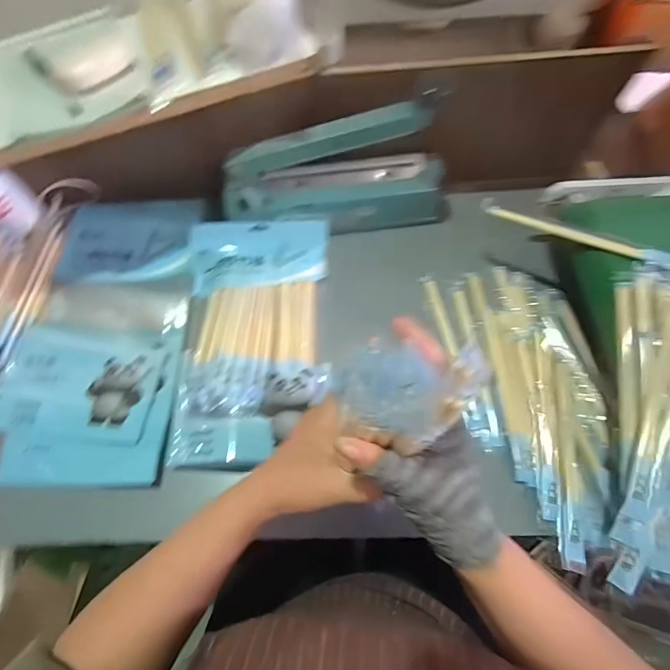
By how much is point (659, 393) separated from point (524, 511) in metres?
0.17

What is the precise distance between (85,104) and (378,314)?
43.9 cm

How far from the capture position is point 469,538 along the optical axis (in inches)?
10.04

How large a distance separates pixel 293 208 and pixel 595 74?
0.40 metres

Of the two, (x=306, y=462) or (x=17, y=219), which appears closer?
(x=306, y=462)

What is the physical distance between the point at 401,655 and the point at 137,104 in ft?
1.74

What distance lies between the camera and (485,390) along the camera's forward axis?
1.553 feet

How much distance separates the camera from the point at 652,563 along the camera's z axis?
348 millimetres

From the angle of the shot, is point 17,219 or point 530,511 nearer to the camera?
point 530,511

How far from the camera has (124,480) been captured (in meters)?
0.42

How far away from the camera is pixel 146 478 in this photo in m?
0.42

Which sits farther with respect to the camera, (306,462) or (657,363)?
(657,363)

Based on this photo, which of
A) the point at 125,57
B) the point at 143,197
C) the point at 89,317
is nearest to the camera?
the point at 125,57

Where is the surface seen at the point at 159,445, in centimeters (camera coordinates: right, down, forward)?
(-20.2, 12.7, 42.7)

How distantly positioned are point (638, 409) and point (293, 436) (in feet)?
1.05

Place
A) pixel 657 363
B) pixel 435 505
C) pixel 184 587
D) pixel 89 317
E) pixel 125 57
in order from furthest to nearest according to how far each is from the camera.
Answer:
pixel 89 317, pixel 125 57, pixel 657 363, pixel 184 587, pixel 435 505

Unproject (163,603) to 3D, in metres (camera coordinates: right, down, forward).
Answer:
(-0.128, 0.199, 0.274)

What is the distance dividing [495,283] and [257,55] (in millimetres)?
393

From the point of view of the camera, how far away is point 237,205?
0.52 metres

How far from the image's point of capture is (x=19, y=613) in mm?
564

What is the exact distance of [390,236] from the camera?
58.7cm

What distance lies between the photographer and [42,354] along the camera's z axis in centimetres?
48.1

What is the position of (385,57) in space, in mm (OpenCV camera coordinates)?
(68, -392, 572)
